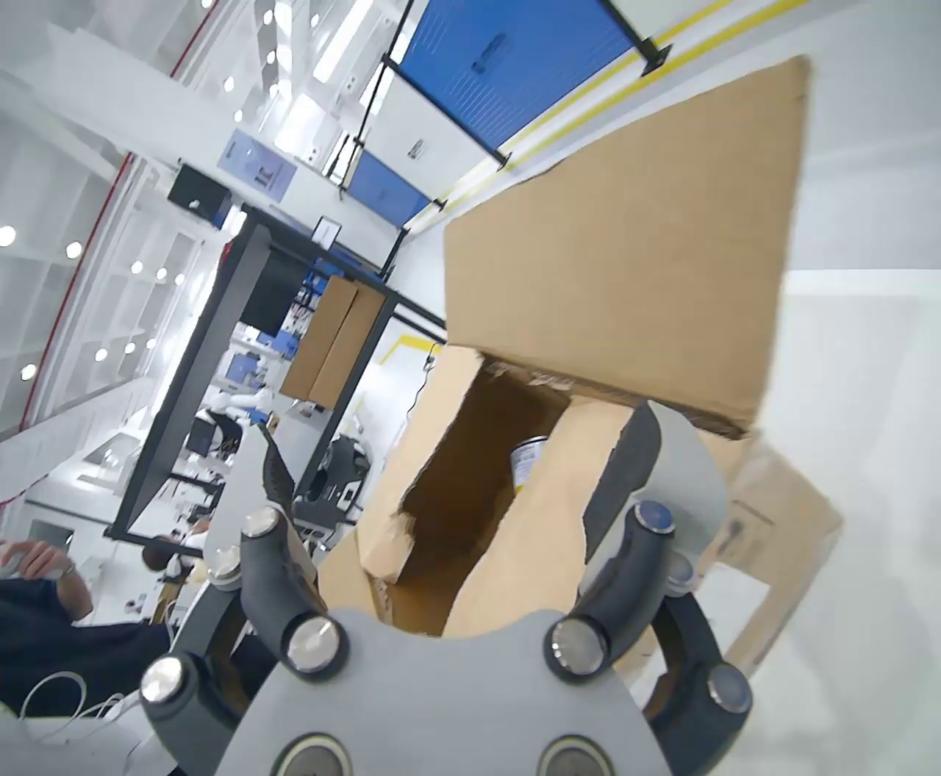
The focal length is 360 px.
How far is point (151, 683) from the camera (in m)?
0.057
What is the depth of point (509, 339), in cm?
27.1
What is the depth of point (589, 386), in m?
0.207
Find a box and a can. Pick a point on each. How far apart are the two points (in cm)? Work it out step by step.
Box: at (344, 316), depth: about 78.4 cm
Can: at (520, 453), depth: about 33.1 cm
Difference across the image: about 38.1 cm
Depth difference = 78.4 - 33.1 = 45.3 cm
Total distance = sqrt(difference across the image^2 + depth difference^2) = sqrt(38.1^2 + 45.3^2) = 59.2 cm
